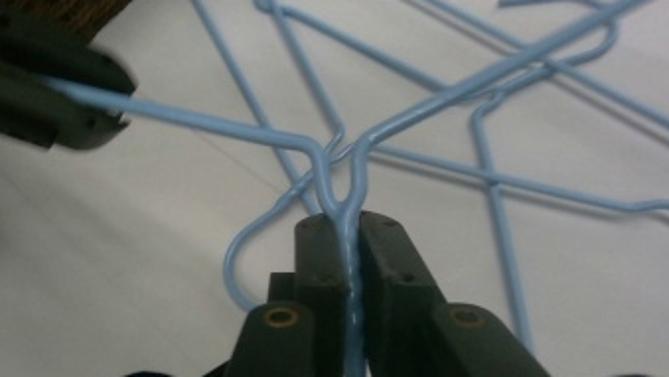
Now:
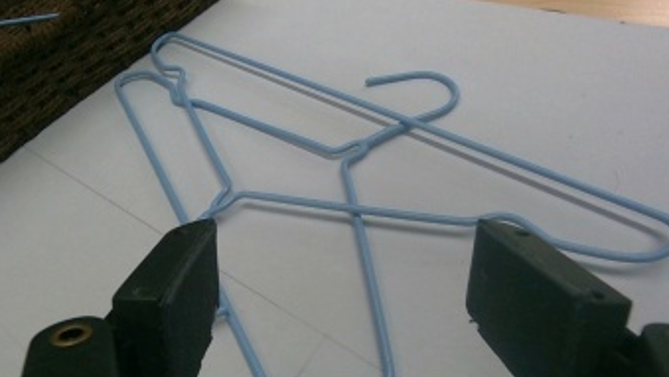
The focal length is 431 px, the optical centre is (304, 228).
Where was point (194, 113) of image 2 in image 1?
[286, 24]
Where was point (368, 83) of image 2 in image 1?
[501, 3]
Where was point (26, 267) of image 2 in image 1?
[115, 207]
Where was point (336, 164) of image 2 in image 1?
[465, 113]
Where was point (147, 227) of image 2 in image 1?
[246, 172]
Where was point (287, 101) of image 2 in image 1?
[399, 18]
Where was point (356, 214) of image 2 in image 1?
[492, 183]
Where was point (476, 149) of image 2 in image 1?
[637, 110]
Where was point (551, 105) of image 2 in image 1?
out of view
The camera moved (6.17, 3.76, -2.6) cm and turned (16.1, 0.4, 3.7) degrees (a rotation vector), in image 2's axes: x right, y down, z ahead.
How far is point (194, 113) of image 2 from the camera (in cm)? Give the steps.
In image 1: (286, 24)
Lens distortion: small
Without the rotation = (286, 24) rotated by (-16.1, -0.4, -3.7) degrees = (276, 159)
Parallax in x = 276 - 194 = 82 px
Pixels from centre = 276 - 304 = -28 px
Depth = (focal length · move right - pixels from centre · move ahead) / parallax = (431 · 6.17 - (-28) · (-2.6)) / 82 = (2659.27 - 72.8) / 82 = 2586.47 / 82 = 31.5 cm
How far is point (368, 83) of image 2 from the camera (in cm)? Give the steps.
In image 1: (501, 3)
Lens distortion: small
Without the rotation = (501, 3) rotated by (-16.1, -0.4, -3.7) degrees = (468, 130)
Parallax in x = 468 - 368 = 100 px
Pixels from centre = 468 - 304 = 164 px
Depth = (focal length · move right - pixels from centre · move ahead) / parallax = (431 · 6.17 - 164 · (-2.6)) / 100 = (2659.27 - (-426.4)) / 100 = 3085.67 / 100 = 30.9 cm
